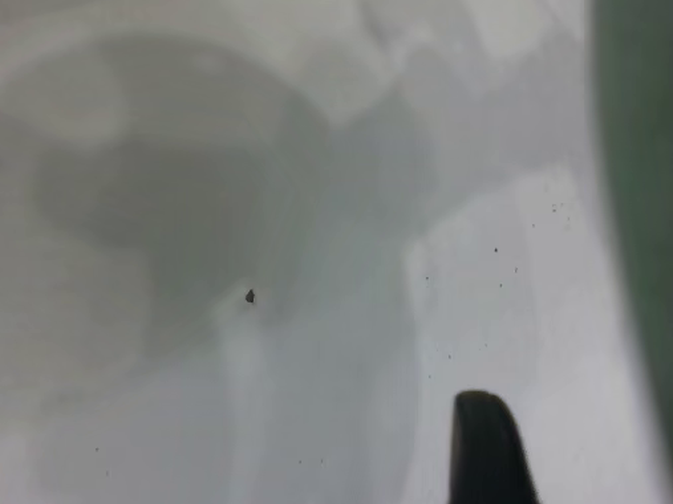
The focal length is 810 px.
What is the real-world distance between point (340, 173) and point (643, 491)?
0.897 feet

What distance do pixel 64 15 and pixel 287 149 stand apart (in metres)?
0.088

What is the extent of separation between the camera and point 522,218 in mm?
401

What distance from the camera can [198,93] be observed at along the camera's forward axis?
0.887ft

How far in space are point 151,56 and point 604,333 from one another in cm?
29.5

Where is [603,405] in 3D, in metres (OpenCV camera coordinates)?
(0.142, 0.082, 0.433)

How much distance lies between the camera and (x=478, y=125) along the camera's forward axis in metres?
0.383

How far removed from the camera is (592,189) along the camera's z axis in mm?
455

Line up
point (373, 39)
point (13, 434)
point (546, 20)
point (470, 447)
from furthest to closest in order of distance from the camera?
point (546, 20) > point (373, 39) > point (13, 434) > point (470, 447)

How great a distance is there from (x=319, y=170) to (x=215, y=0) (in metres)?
0.070

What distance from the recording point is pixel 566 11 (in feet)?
1.496

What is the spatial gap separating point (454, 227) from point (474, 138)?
0.047 m

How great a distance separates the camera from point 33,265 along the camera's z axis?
22.3cm

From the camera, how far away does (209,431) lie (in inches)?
10.07

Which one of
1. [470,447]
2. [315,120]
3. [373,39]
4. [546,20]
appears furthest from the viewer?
[546,20]

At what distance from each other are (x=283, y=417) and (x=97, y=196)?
3.83 inches

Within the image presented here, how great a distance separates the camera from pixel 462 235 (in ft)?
1.194

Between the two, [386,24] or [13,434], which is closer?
[13,434]

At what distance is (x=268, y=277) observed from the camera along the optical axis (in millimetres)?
281

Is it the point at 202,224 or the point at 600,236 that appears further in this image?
the point at 600,236

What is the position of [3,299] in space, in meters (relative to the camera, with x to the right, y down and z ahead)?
(-0.088, 0.013, 0.217)

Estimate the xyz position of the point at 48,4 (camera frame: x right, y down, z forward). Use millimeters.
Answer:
(-82, -71, 237)

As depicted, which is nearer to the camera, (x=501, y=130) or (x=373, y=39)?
(x=373, y=39)
